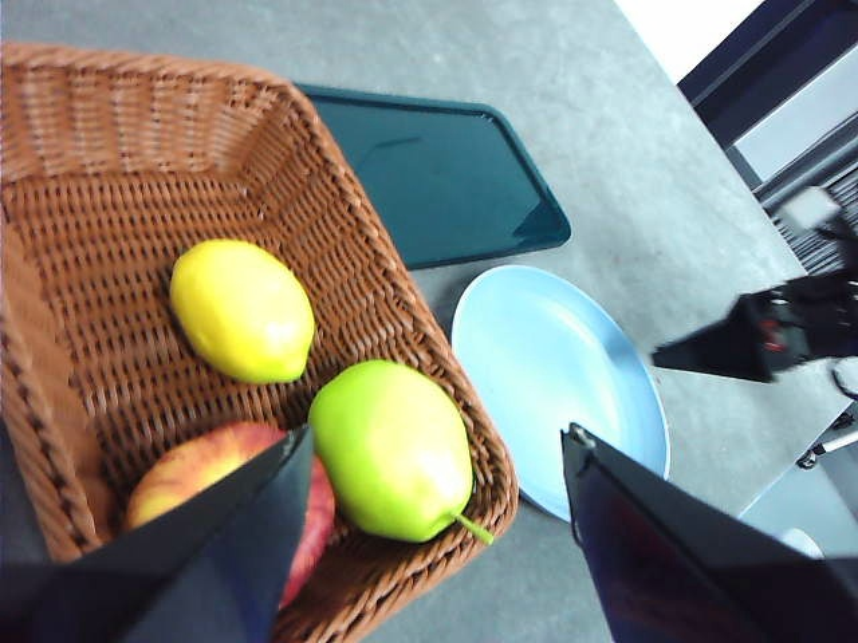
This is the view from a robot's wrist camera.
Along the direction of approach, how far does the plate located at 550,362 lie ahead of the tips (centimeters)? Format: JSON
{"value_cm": 31.8}
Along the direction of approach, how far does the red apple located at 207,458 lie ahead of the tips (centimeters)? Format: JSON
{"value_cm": 7.3}
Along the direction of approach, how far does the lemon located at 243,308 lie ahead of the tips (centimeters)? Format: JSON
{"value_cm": 14.5}
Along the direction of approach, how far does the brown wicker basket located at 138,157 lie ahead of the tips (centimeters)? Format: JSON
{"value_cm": 23.4}
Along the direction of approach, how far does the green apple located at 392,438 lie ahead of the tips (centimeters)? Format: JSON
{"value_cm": 11.4}
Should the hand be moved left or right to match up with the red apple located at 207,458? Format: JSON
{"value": "left"}
